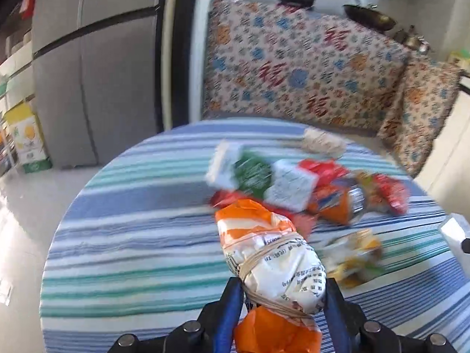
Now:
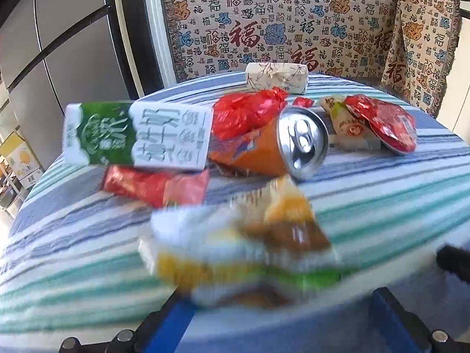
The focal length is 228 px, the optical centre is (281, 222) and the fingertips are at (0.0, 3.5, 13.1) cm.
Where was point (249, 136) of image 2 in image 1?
[321, 193]
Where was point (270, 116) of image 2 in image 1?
[329, 181]
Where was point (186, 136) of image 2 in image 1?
[299, 190]
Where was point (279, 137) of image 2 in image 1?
[348, 203]
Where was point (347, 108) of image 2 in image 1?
[372, 183]
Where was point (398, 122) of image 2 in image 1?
[399, 195]
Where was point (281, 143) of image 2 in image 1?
[348, 206]
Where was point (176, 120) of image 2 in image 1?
[297, 180]
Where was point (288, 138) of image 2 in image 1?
[351, 204]
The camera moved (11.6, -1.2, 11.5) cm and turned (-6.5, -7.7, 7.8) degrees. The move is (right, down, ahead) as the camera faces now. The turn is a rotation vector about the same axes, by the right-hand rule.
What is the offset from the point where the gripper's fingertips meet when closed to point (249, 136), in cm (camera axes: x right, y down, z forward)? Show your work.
In image 1: (321, 193)
Lens distortion: small
Without the rotation = (321, 193) rotated by (6.5, 7.7, -7.8) degrees = (348, 157)
Parallax in x = 348 - 249 = 99 px
Pixels from centre = 348 - 281 = 67 px
Depth = (focal length * move right - pixels from centre * move ahead) / parallax = (228 * 11.6 - 67 * 11.5) / 99 = (2644.8 - 770.5) / 99 = 1874.3 / 99 = 18.9 cm
Right of the camera ~ -2.8 cm
Down from the camera ~ -7.5 cm
From the fingertips = (right, down, depth) - fingertips = (-2.8, -7.5, 18.9) - (0.0, 3.5, 13.1) = (-2.8, -11.0, 5.8) cm
If I closed now, would that point be between the fingertips? no
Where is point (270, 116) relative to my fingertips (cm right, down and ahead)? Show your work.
In image 1: (329, 181)
Lens distortion: small
Without the rotation = (329, 181) rotated by (6.5, 7.7, -7.8) degrees = (356, 143)
Parallax in x = 356 - 270 = 86 px
Pixels from centre = 356 - 281 = 75 px
Depth = (focal length * move right - pixels from centre * move ahead) / parallax = (228 * 11.6 - 75 * 11.5) / 86 = (2644.8 - 862.5) / 86 = 1782.3 / 86 = 20.7 cm
Right of the camera ~ -1.1 cm
Down from the camera ~ -10.4 cm
From the fingertips = (right, down, depth) - fingertips = (-1.1, -10.4, 20.7) - (0.0, 3.5, 13.1) = (-1.1, -13.9, 7.6) cm
If I closed now, would that point be between the fingertips? no
